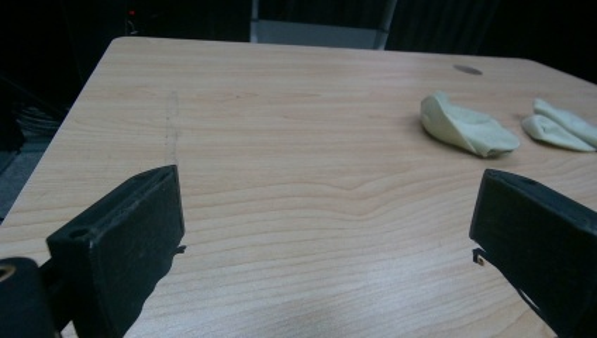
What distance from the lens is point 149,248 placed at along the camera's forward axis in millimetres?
71

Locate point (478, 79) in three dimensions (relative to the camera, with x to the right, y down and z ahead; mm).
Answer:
(292, -146, 494)

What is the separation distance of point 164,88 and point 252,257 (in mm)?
230

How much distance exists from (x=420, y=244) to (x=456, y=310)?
4.2 cm

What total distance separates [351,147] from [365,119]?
6.5cm

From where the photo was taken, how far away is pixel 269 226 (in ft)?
0.593

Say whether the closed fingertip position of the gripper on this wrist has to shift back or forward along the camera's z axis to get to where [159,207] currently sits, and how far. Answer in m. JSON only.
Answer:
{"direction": "back", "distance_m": 0.038}

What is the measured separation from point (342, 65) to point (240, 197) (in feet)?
1.091

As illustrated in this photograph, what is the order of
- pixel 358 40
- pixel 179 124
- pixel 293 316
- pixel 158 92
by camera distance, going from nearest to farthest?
1. pixel 293 316
2. pixel 179 124
3. pixel 158 92
4. pixel 358 40

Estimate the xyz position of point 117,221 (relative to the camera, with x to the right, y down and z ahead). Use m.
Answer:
(-0.036, 0.010, 0.060)

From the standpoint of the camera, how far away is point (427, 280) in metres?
0.164

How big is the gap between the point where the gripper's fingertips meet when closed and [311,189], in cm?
10.0

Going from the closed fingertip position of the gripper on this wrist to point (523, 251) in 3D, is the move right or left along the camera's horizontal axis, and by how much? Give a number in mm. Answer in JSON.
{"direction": "right", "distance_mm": 45}

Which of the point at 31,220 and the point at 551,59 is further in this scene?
the point at 551,59

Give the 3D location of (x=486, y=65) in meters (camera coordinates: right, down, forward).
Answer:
(0.358, -0.198, 0.579)

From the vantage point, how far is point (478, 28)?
139.1 cm

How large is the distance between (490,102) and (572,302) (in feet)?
1.386

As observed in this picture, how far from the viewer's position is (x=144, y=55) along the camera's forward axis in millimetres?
380

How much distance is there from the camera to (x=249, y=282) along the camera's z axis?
150mm

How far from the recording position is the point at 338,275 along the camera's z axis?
15.9 centimetres

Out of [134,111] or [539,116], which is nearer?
[134,111]

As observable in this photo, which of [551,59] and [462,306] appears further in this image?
[551,59]

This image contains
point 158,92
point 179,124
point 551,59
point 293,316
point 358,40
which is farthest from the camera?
point 358,40

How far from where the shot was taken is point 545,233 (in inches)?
2.67

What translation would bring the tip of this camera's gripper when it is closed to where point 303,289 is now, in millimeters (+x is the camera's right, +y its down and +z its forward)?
(-7, 52, 37)

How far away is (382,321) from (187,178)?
0.145m

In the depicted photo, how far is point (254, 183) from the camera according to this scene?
20.9 centimetres
